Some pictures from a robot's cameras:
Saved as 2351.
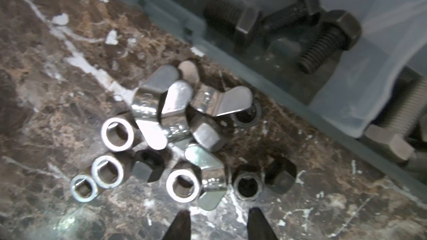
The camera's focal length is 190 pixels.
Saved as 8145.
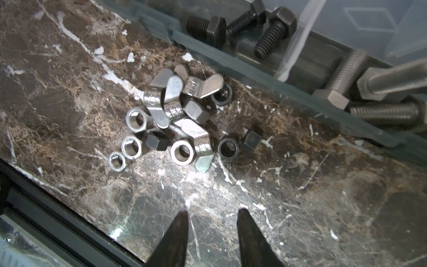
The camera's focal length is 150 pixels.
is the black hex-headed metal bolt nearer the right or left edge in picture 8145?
right
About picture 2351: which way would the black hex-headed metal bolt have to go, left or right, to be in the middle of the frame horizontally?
left
